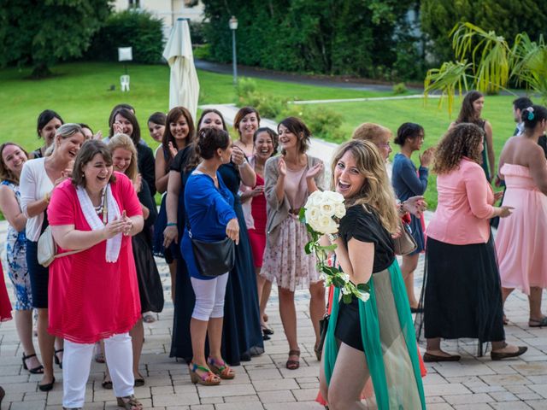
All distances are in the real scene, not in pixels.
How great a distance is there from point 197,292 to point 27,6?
111 feet

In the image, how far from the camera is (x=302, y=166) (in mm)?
6473

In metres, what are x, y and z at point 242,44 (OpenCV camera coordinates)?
(-1.67, -8.60, 42.47)

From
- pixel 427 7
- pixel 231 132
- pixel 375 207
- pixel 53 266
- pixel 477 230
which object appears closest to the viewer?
pixel 375 207

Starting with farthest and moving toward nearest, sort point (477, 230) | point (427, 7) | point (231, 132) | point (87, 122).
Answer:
point (427, 7), point (87, 122), point (231, 132), point (477, 230)

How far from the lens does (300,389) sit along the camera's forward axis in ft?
19.4

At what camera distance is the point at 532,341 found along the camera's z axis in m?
6.94

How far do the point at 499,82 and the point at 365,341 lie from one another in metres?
5.95

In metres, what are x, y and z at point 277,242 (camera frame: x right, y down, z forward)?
(0.03, 0.31, 6.50)

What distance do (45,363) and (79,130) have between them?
1753 millimetres

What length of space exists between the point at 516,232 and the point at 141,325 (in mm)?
3651

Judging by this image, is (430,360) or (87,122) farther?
(87,122)

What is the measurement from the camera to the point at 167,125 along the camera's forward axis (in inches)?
276

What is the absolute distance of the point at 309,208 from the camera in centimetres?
406

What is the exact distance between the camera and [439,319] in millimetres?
6484

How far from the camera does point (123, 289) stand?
5.23m

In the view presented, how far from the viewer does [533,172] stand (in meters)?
7.07

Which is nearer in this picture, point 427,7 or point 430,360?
point 430,360

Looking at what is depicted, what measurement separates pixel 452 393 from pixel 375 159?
232cm

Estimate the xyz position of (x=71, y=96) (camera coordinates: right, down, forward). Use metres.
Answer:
(-7.98, -4.30, 31.23)

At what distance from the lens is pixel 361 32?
38.6m

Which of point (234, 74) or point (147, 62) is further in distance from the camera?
point (147, 62)

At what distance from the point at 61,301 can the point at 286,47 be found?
36324 millimetres
